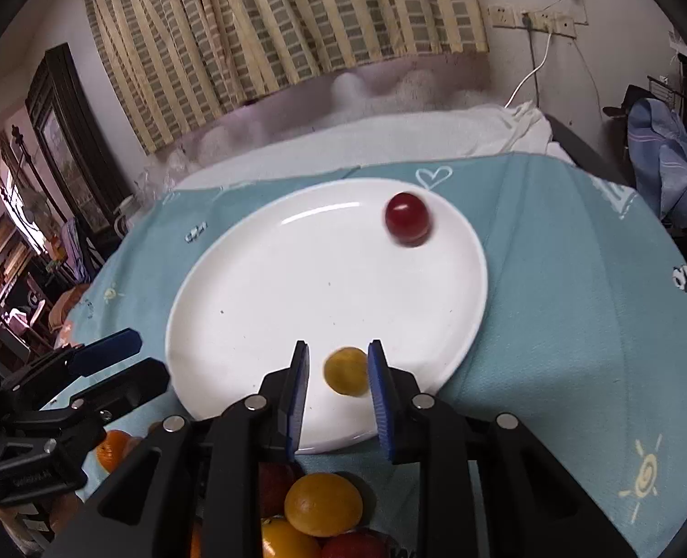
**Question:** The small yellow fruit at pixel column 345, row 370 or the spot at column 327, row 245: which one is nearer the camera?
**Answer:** The small yellow fruit at pixel column 345, row 370.

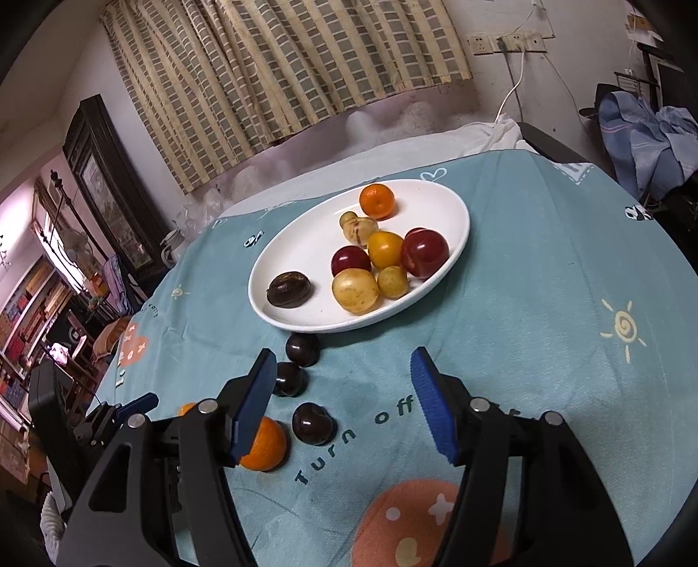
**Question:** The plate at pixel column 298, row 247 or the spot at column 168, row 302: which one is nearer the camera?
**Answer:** The plate at pixel column 298, row 247.

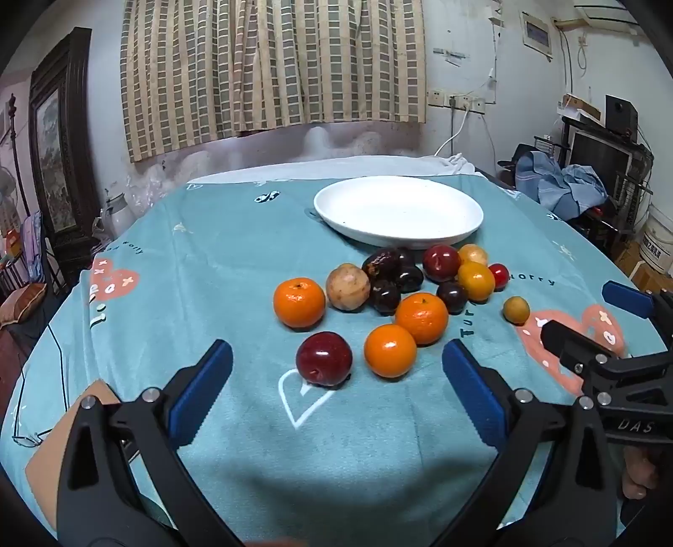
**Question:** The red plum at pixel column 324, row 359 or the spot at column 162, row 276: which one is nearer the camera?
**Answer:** The red plum at pixel column 324, row 359.

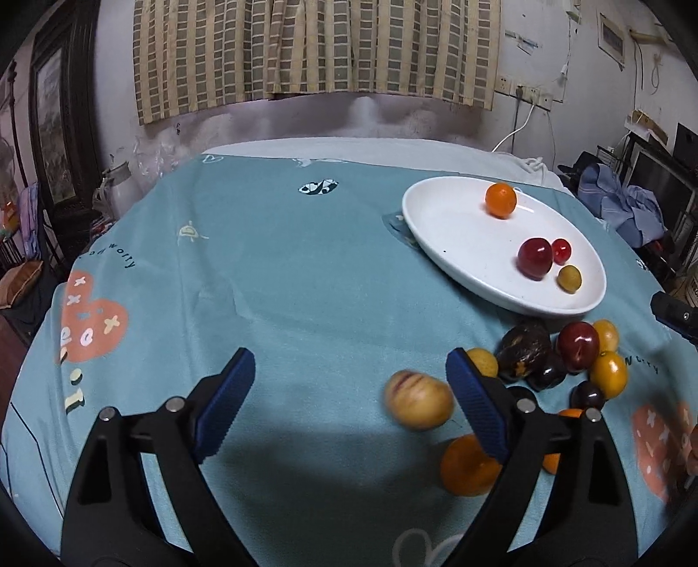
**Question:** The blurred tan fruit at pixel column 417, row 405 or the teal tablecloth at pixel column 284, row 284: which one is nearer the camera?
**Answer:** The blurred tan fruit.

